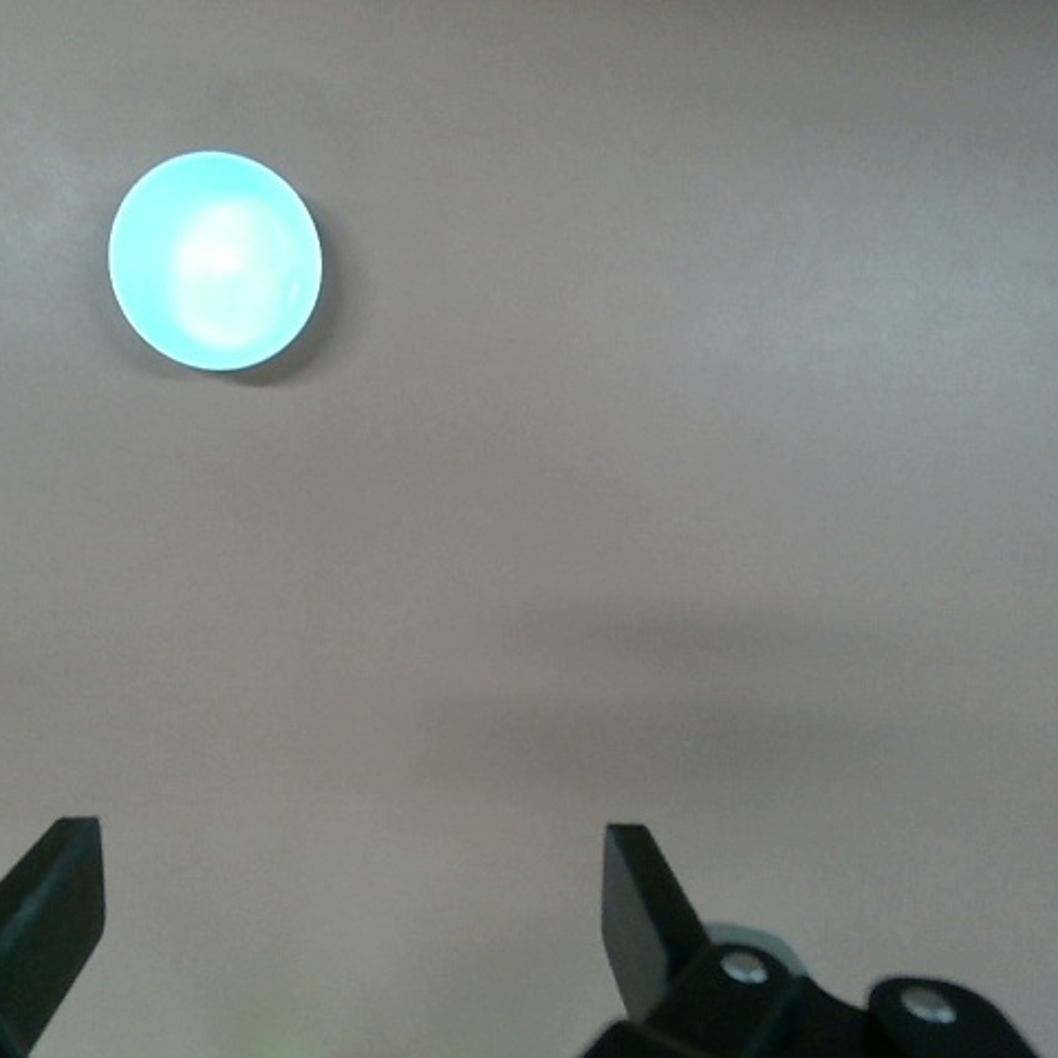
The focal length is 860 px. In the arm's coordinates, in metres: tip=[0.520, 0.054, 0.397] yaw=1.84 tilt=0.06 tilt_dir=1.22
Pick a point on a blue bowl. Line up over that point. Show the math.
Blue bowl: pixel (217, 261)
Spot straight below the gripper: (367, 533)
Offset right in the image ~ -0.089 m
Offset up in the image ~ 0.171 m
Image right, in the arm's axes = (cos(yaw), sin(yaw)) = (cos(1.84), sin(1.84)) = (-0.266, 0.964)
Image up, in the arm's axes = (-sin(yaw), cos(yaw)) = (-0.964, -0.266)
Move = offset right * image right + offset up * image up = -0.089 * (-0.266, 0.964) + 0.171 * (-0.964, -0.266) = (-0.141, -0.131) m
New position = tip + move = (0.520, 0.054) + (-0.141, -0.131) = (0.379, -0.077) m
Length of the move = sqrt((-0.141)**2 + (-0.131)**2) = 0.192 m
Lined up before moving (within 0.02 m)? 0.192 >= 0.02, so no
